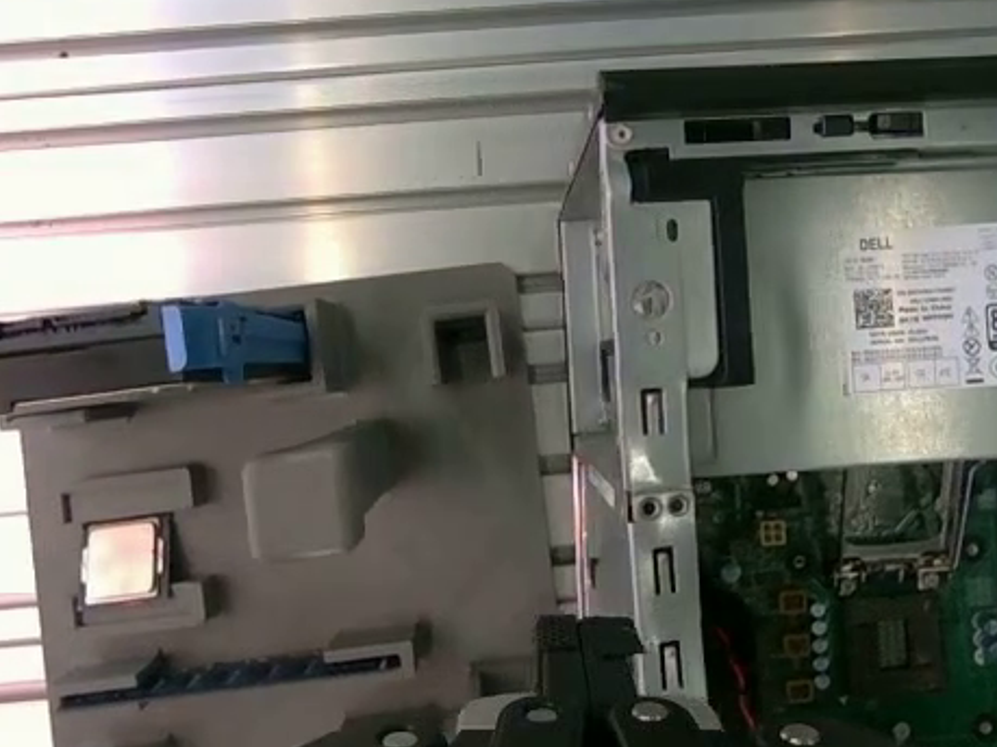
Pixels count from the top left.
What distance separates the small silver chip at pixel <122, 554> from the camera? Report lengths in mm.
Looks like 354 millimeters.
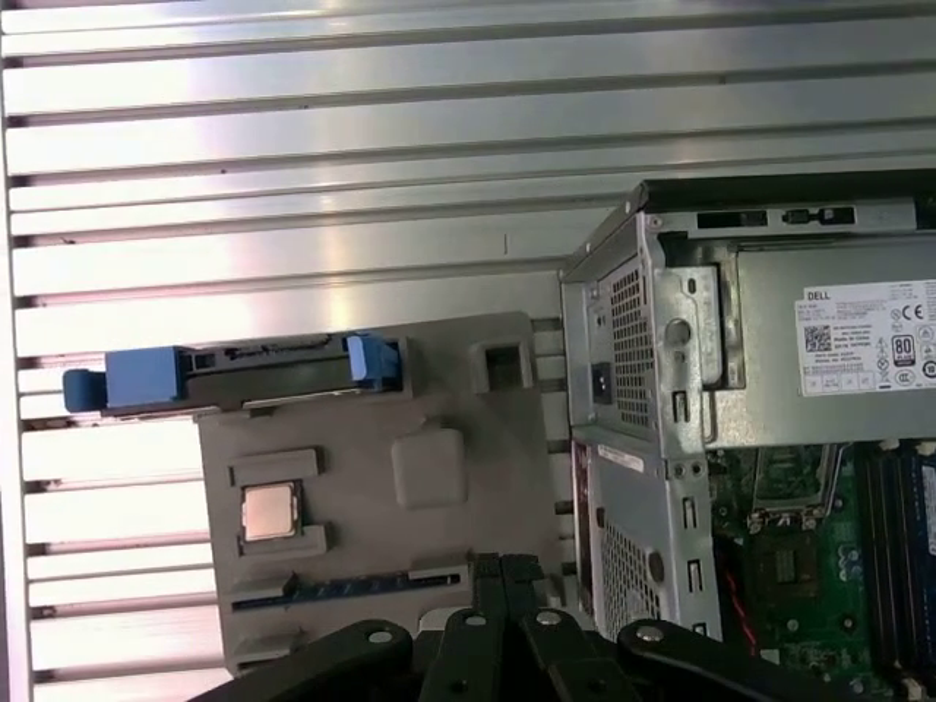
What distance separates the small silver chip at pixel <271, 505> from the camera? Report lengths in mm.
Looks like 356 millimeters.
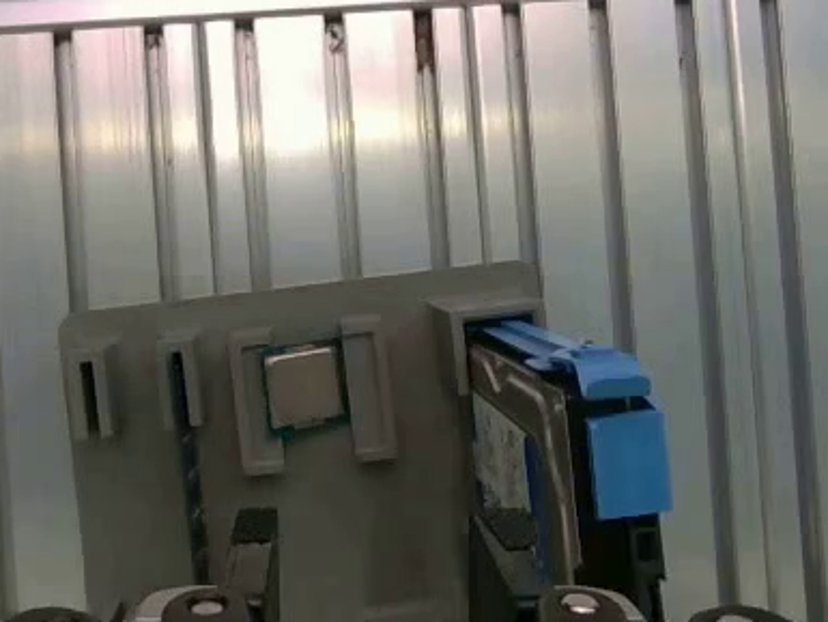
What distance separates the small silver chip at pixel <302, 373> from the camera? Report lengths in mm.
Looks like 357 millimeters.
